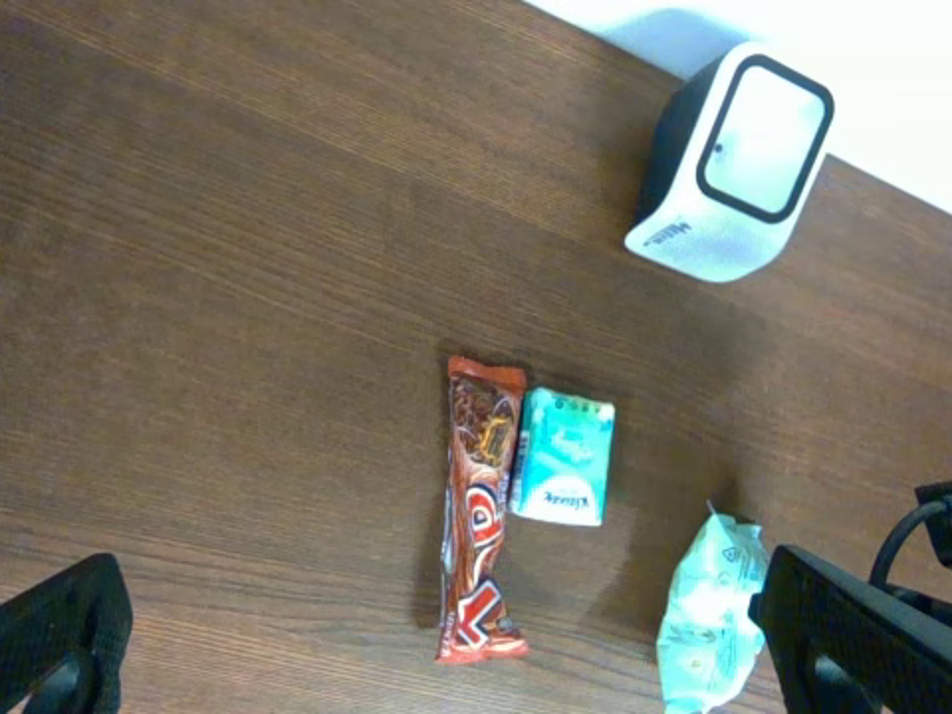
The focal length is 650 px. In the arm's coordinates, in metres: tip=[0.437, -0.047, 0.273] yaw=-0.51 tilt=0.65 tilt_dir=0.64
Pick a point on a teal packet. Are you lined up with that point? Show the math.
Teal packet: pixel (570, 423)
Where the gripper would land, going straight down: (301, 478)
Offset right in the image ≈ 0.151 m
Offset up in the image ≈ 0.033 m
Image right, in the arm's axes = (cos(yaw), sin(yaw)) = (cos(-0.51), sin(-0.51)) = (0.873, -0.488)
Image up, in the arm's axes = (-sin(yaw), cos(yaw)) = (0.488, 0.873)
Move = offset right × image right + offset up × image up = 0.151 × (0.873, -0.488) + 0.033 × (0.488, 0.873) = (0.148, -0.045) m
New position = tip + move = (0.437, -0.047) + (0.148, -0.045) = (0.585, -0.092) m
Distance to move = √(0.148² + (-0.045)²) = 0.155 m
Lined up (within 0.02 m)? 0.155 ≥ 0.02, so no
